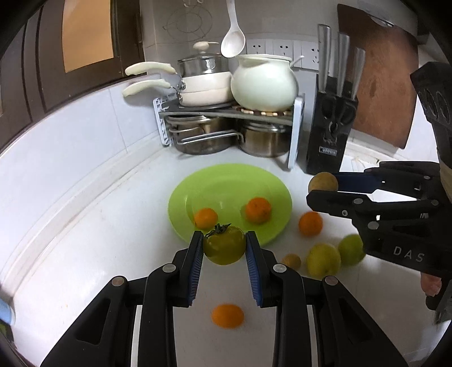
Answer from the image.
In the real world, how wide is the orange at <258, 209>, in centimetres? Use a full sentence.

The physical width of the orange at <258, 209> comes out to 4.1 centimetres.

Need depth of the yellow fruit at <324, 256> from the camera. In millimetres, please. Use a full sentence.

In camera coordinates, the yellow fruit at <324, 256> has a depth of 178 millimetres.

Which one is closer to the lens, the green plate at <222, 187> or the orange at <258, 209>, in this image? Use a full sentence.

In this photo, of the green plate at <222, 187> and the orange at <258, 209>, the one closer to the camera is the orange.

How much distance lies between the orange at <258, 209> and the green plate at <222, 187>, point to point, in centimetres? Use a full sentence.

The actual distance between the orange at <258, 209> and the green plate at <222, 187> is close to 11.4 centimetres.

